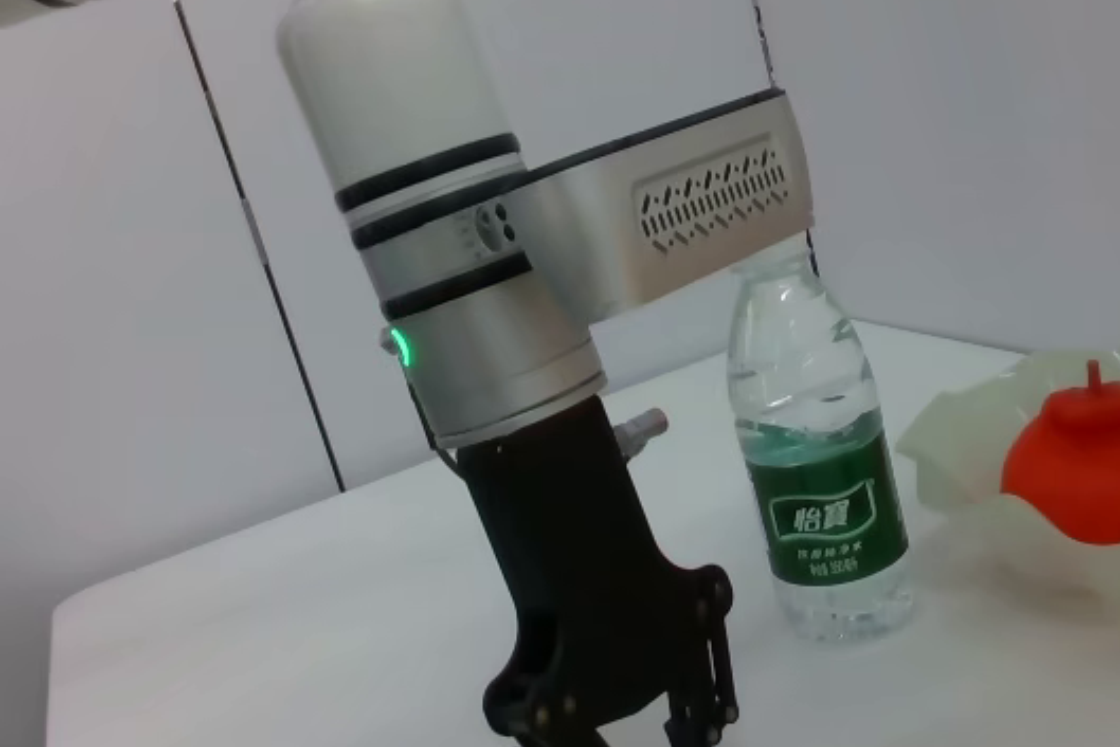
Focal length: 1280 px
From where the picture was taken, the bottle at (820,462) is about 49.9 cm away.
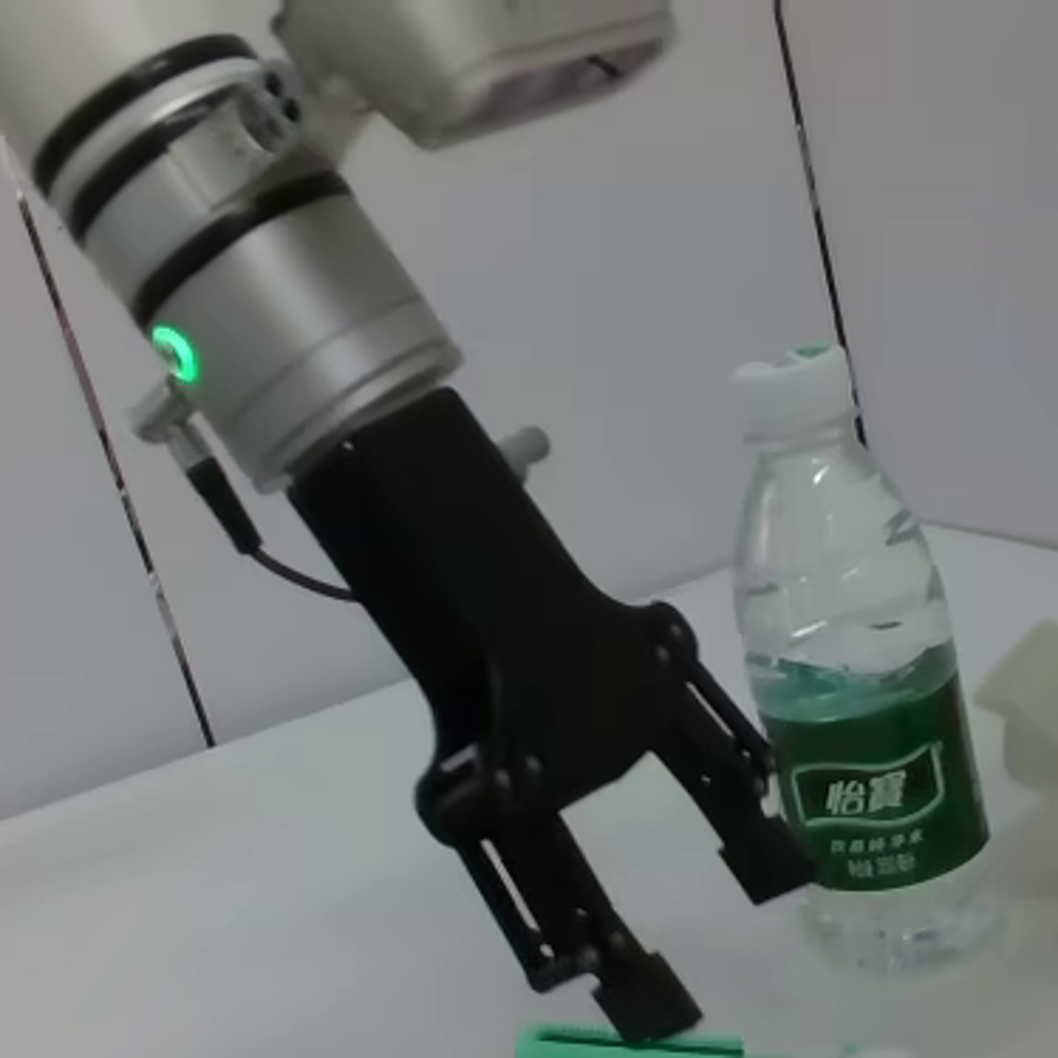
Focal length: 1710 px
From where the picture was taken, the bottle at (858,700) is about 46.4 cm away.
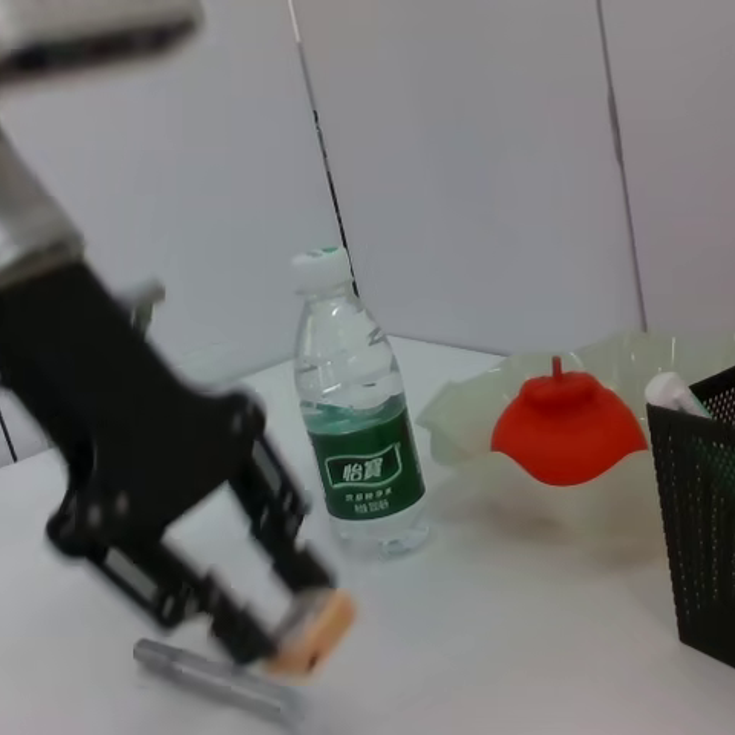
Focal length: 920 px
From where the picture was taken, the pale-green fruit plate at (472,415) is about 60.2 cm away.
